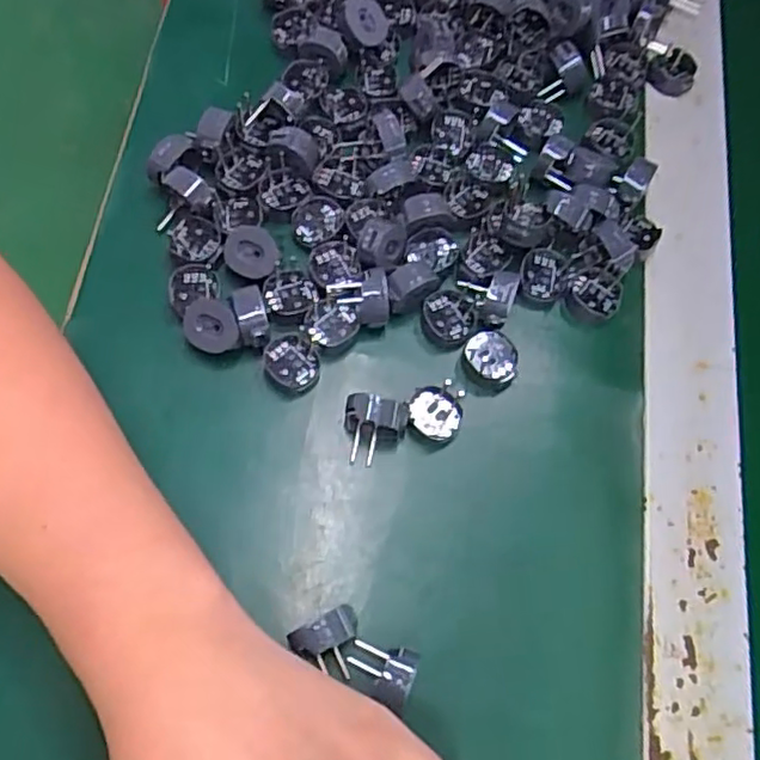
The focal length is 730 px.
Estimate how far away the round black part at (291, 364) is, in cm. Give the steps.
Endpoints: (292, 333), (292, 395)
Real span ≈ 3.1 cm
Span in the image = 395 - 333 = 62 px
Distance = focal length · real span / span in the image = 730 · 3.1 / 62 = 36.5 cm
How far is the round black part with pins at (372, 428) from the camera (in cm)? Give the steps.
Endpoints: (369, 393), (369, 466)
Real span ≈ 3.5 cm
Span in the image = 466 - 393 = 73 px
Distance = focal length · real span / span in the image = 730 · 3.5 / 73 = 35.0 cm
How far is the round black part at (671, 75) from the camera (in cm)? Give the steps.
Endpoints: (646, 71), (696, 71)
Real span ≈ 3.0 cm
Span in the image = 696 - 646 = 50 px
Distance = focal length · real span / span in the image = 730 · 3.0 / 50 = 43.8 cm
